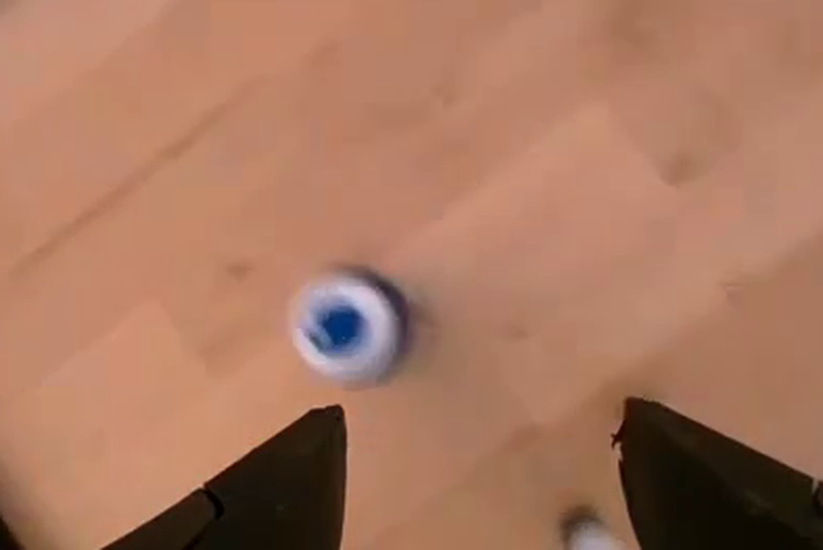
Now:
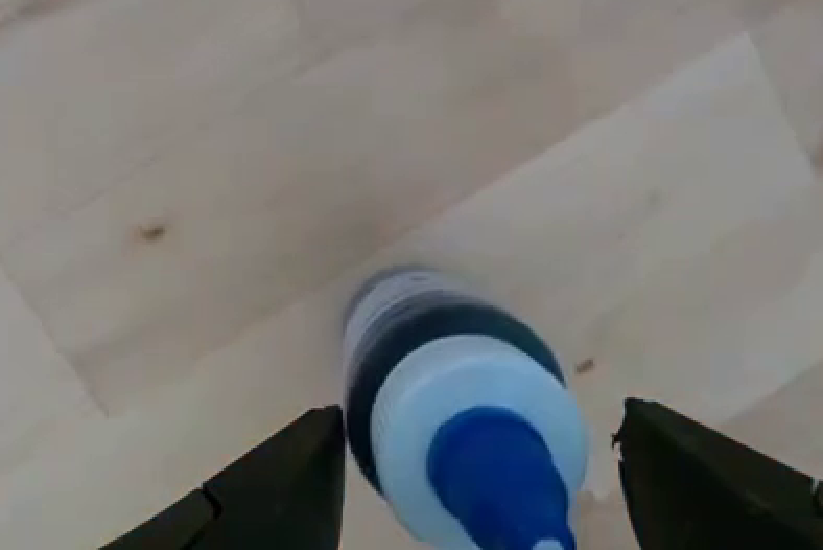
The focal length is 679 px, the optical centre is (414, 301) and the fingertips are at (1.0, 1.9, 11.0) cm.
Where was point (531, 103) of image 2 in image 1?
[458, 169]
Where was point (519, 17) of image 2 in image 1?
[447, 121]
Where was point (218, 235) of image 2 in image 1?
[277, 267]
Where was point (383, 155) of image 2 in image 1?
[365, 210]
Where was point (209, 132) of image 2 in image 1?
[269, 208]
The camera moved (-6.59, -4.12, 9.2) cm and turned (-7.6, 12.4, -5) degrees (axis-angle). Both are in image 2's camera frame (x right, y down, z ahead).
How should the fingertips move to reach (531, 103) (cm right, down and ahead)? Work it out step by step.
Match in image 1: (458, 169)
Lens distortion: small
Without the rotation = (458, 169) rotated by (7.6, -12.4, 5) degrees = (325, 69)
Disparity in x = 325 − 531 = -206 px
Pixels from centre = 325 − 414 = -89 px
Depth = (focal length × move right − pixels from centre × move ahead) / disparity = (679 × (-6.59) − (-89) × 9.2) / (-206) = (-4474.61 − (-818.8)) / (-206) = -3655.81 / (-206) = 17.7 cm
Right of the camera = (x − centre x) × depth / focal length = (531 − 414) × 17.7 / 679 = 3.0 cm
Down from the camera = (y − centre y) × depth / focal length = (103 − 301) × 17.7 / 679 = -5.2 cm
Offset = (right, down, depth) − fingertips = (3.0, -5.2, 17.7) − (1.0, 1.9, 11.0) = (2.0, -7.1, 6.7) cm
Would the fingertips close on that exact spot? no
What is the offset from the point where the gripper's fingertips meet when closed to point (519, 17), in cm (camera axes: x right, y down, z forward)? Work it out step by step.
Match in image 1: (447, 121)
Lens distortion: small
Without the rotation = (447, 121) rotated by (7.6, -12.4, 5) degrees = (318, 15)
Disparity in x = 318 − 519 = -201 px
Pixels from centre = 318 − 414 = -96 px
Depth = (focal length × move right − pixels from centre × move ahead) / disparity = (679 × (-6.59) − (-96) × 9.2) / (-201) = (-4474.61 − (-883.2)) / (-201) = -3591.41 / (-201) = 17.9 cm
Right of the camera = (x − centre x) × depth / focal length = (519 − 414) × 17.9 / 679 = 2.8 cm
Down from the camera = (y − centre y) × depth / focal length = (17 − 301) × 17.9 / 679 = -7.5 cm
Offset = (right, down, depth) − fingertips = (2.8, -7.5, 17.9) − (1.0, 1.9, 11.0) = (1.8, -9.4, 6.9) cm
Would the fingertips close on that exact spot? no
